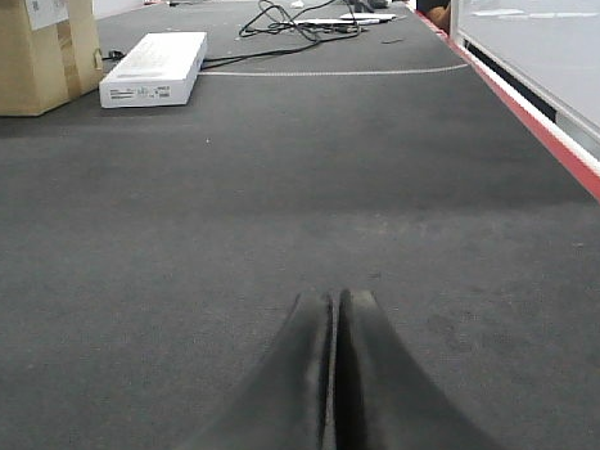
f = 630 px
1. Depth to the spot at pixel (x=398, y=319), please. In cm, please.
The depth is 45.8 cm.
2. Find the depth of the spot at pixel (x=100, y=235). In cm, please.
61.6 cm from the camera.
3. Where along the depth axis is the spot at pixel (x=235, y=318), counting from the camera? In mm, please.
471 mm or so.
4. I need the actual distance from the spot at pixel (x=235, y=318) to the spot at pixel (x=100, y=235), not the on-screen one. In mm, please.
Approximately 210 mm.
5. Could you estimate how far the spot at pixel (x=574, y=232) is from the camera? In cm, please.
That's 57.1 cm.
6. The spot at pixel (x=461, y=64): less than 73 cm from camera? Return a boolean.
false
